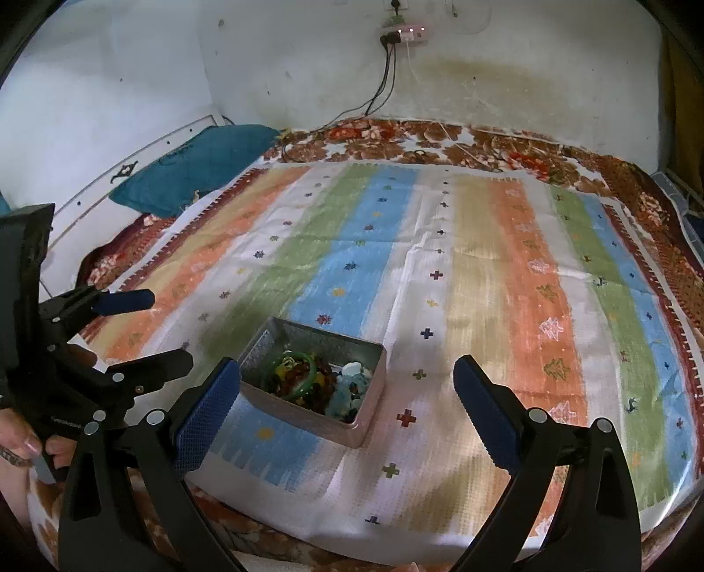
does point <315, 257> sit further than 20cm away from the lens
[A] No
[B] Yes
B
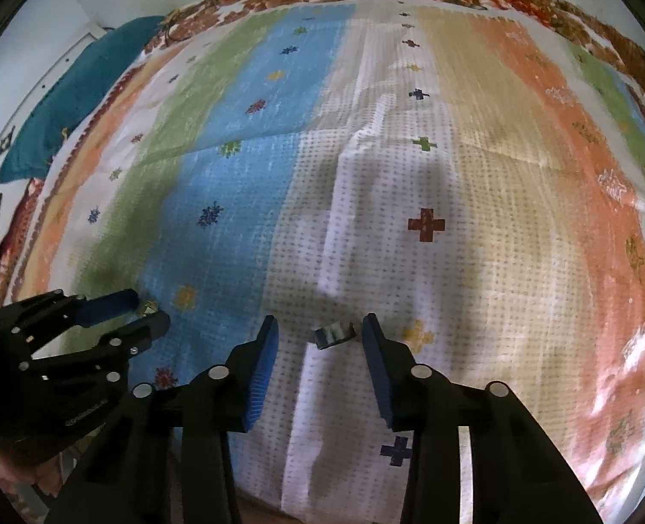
does point <137, 171> sit further than 45cm away from the lens
[A] No
[B] Yes
A
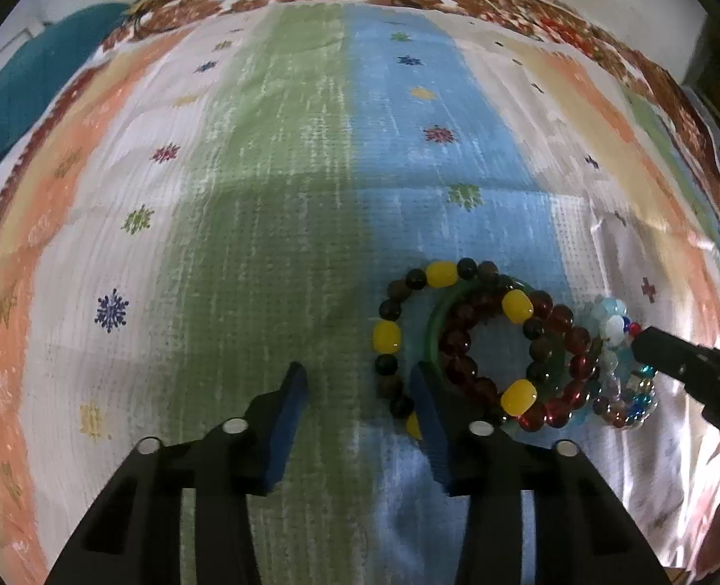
does point <206, 285> sit further than 6cm away from the lens
[A] No
[B] Yes
B
